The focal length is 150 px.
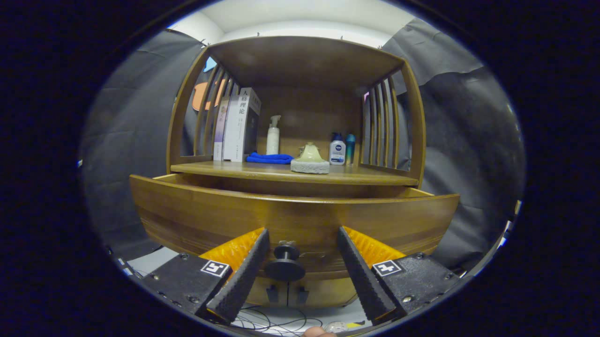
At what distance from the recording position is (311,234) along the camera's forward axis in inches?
5.57

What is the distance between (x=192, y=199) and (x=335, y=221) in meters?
0.16

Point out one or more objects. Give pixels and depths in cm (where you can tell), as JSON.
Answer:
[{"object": "dark round knob", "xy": [286, 262], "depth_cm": 10.1}, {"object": "folded blue cloth", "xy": [269, 158], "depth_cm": 43.7}, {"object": "white pump bottle", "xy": [273, 135], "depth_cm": 53.0}, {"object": "countertop", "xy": [211, 169], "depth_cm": 23.9}, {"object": "wooden top shelf", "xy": [304, 56]}]

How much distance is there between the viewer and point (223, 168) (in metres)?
0.26

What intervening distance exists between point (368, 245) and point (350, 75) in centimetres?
56.4

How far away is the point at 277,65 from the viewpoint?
375 millimetres

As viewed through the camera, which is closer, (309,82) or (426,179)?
(309,82)

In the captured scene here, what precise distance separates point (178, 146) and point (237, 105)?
0.787 ft

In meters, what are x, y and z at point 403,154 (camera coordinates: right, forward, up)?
(0.654, 0.835, 0.122)

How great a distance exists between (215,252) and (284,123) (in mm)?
568

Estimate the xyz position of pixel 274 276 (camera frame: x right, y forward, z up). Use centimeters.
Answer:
(-2.7, 10.0, -11.0)

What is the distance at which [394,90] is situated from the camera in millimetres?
330

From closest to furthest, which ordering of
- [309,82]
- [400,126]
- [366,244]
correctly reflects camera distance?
[366,244] → [309,82] → [400,126]

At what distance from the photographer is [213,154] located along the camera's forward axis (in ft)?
1.37

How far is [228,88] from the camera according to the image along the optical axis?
0.42 m

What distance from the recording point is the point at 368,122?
540 mm

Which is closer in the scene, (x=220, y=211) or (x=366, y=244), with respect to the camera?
(x=366, y=244)

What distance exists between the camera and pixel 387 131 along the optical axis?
0.39 meters
